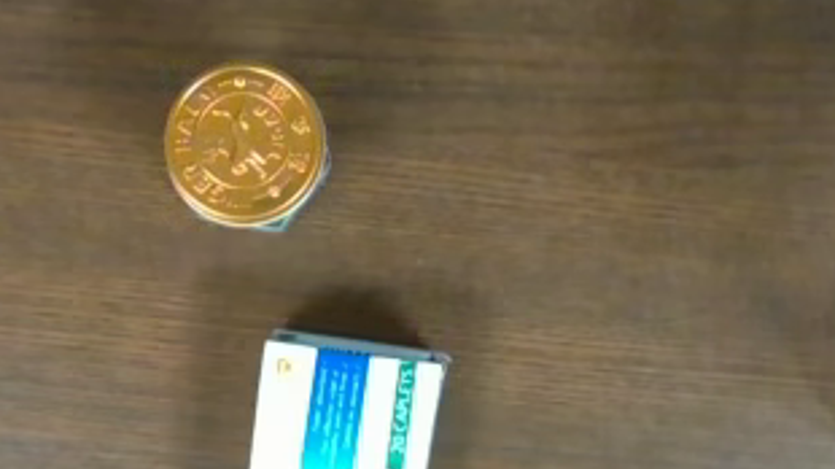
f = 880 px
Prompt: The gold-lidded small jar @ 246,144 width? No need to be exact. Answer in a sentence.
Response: I'd say 4 cm.

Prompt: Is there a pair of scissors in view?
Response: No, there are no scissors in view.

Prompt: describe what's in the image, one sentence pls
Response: A small jar with a round embossed gold lid and a white, blue and green box of caplets sit on a dark brown wood-grain surface.

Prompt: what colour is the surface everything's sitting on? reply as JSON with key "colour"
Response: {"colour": "brown"}

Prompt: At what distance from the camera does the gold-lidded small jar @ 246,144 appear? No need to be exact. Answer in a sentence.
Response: I'd say 21 cm.

